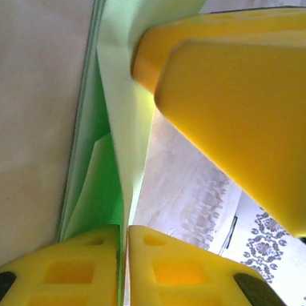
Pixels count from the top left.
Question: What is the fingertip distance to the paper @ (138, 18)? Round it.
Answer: 6cm

